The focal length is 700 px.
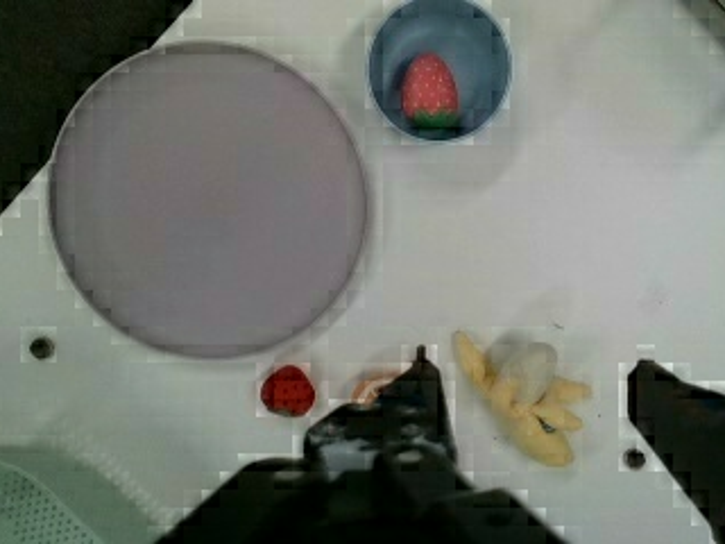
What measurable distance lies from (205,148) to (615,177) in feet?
1.121

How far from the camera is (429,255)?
1.899 feet

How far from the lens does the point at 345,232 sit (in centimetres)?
58.1

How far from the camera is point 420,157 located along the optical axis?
58.1 cm

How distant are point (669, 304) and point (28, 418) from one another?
538mm

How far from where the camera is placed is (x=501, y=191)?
576 millimetres

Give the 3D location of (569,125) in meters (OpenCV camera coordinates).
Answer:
(0.173, -0.122, 0.573)

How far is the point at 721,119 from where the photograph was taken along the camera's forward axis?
0.569m

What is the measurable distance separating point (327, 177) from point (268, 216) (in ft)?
0.192

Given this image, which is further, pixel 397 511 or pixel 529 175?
pixel 529 175

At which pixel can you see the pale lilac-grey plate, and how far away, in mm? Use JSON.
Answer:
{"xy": [209, 198], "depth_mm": 587}

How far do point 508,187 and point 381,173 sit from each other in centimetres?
10.7

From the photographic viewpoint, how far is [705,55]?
1.873 feet

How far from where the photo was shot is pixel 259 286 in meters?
0.584

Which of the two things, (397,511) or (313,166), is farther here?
(313,166)

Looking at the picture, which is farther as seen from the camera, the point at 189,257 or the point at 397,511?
the point at 189,257

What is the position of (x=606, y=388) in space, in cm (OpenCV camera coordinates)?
(20.1, 9.7, 56.8)

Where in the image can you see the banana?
[524,397]

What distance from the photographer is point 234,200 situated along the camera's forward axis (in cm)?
58.6
